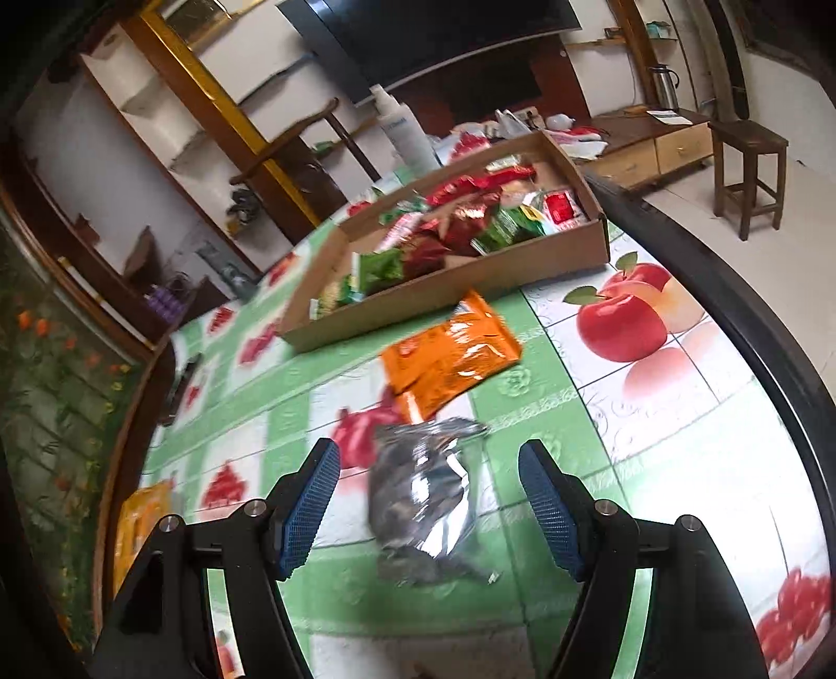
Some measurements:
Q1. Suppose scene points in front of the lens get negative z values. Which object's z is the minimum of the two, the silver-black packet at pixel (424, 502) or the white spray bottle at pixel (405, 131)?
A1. the white spray bottle

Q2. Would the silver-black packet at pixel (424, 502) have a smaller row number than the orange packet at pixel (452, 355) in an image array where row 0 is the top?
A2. no

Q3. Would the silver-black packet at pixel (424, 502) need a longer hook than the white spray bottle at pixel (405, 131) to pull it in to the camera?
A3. no

